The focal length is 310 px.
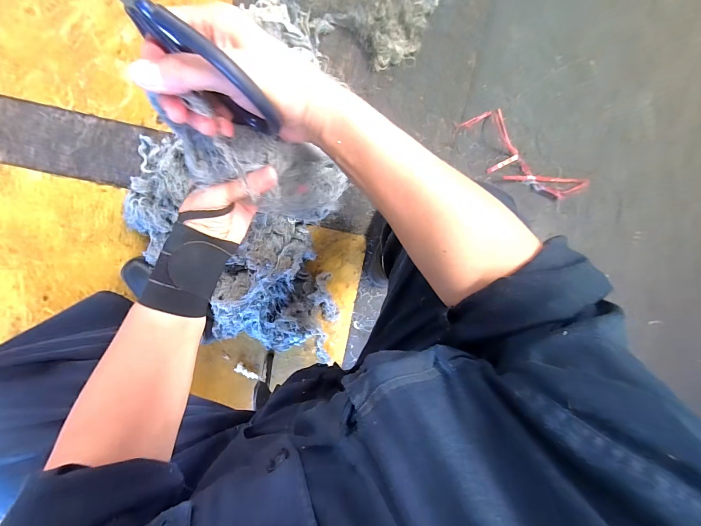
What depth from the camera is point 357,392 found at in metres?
0.230

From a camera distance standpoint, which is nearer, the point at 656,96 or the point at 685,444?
the point at 685,444

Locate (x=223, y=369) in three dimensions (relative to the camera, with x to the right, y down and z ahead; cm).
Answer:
(-32.7, 27.4, 80.9)

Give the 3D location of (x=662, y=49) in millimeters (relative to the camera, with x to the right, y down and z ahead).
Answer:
(810, -553, 814)

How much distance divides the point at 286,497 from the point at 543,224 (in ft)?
2.702

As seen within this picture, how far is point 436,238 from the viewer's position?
0.804ft

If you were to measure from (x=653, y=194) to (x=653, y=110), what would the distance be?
8.36 inches

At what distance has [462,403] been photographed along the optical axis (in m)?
0.212

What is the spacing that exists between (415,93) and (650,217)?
688 millimetres

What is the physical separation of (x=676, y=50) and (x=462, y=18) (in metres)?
0.591

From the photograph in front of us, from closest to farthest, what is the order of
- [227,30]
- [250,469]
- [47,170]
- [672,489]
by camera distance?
[672,489]
[227,30]
[250,469]
[47,170]

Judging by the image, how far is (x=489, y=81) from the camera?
0.757 meters

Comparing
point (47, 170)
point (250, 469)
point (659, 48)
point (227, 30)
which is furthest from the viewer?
point (659, 48)

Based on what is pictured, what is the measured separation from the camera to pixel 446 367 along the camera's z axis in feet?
0.770

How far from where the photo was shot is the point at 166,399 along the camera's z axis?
276mm

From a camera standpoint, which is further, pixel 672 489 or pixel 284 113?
pixel 284 113

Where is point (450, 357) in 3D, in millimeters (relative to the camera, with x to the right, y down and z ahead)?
(80, 75, 249)

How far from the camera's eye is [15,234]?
741mm

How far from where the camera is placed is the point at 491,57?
75.5cm

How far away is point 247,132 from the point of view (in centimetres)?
26.1

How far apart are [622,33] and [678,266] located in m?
0.629

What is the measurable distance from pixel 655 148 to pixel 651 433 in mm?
956

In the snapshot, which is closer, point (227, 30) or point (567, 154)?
point (227, 30)
